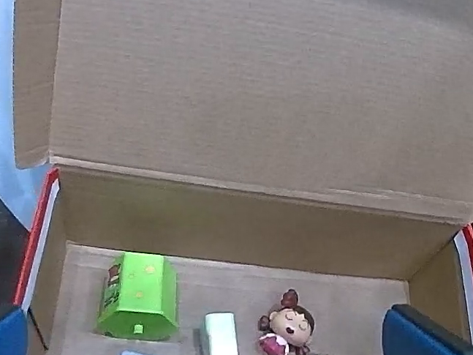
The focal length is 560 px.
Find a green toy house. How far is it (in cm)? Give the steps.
Location: (137, 307)
Opposite edges: (136, 338), (141, 253)
Size in pixels = sqrt((141 - 136)**2 + (338 - 253)**2) = 85 px
Real size ~ 6.2 cm
Depth = focal length * real size / size in pixels = 560 * 6.2 / 85 = 40.8 cm
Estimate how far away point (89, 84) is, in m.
0.340
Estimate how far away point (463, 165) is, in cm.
36.3
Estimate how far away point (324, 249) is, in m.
0.431
